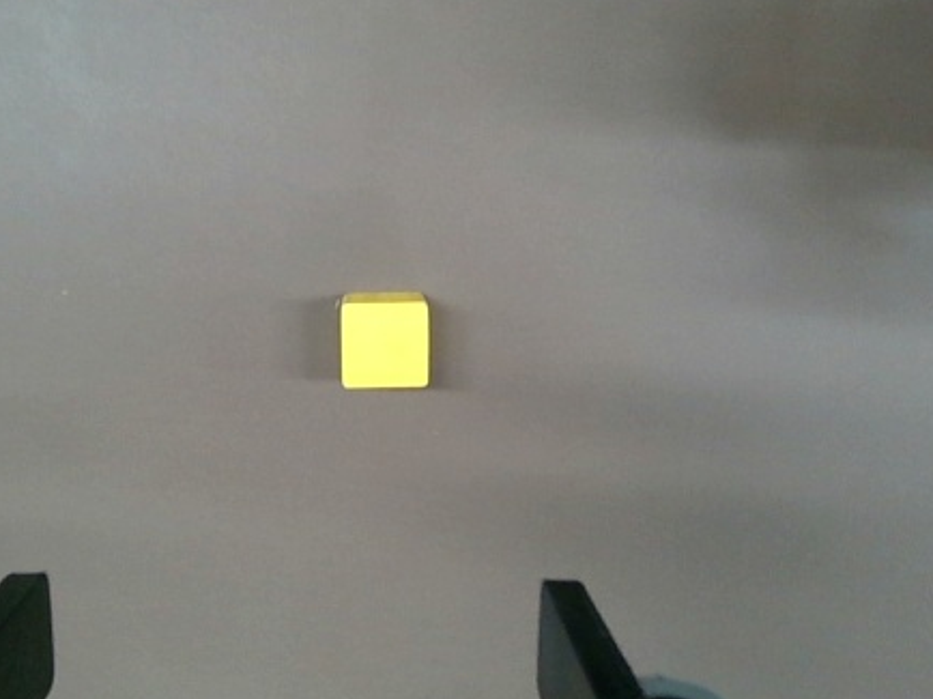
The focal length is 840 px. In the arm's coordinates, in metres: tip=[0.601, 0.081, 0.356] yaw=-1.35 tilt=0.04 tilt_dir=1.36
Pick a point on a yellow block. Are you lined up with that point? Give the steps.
Yellow block: pixel (383, 325)
Where the gripper would land: (354, 349)
Offset right in the picture ≈ 0.016 m
Offset up in the picture ≈ 0.014 m
Picture right, in the arm's axes = (cos(yaw), sin(yaw)) = (cos(-1.35), sin(-1.35)) = (0.219, -0.976)
Picture up, in the arm's axes = (-sin(yaw), cos(yaw)) = (0.976, 0.219)
Move = offset right × picture right + offset up × picture up = 0.016 × (0.219, -0.976) + 0.014 × (0.976, 0.219) = (0.017, -0.013) m
Goal = tip + move = (0.601, 0.081) + (0.017, -0.013) = (0.618, 0.068) m
Length of the move = √(0.017² + (-0.013)²) = 0.021 m
Lined up (within 0.02 m)? 0.021 ≥ 0.02, so no
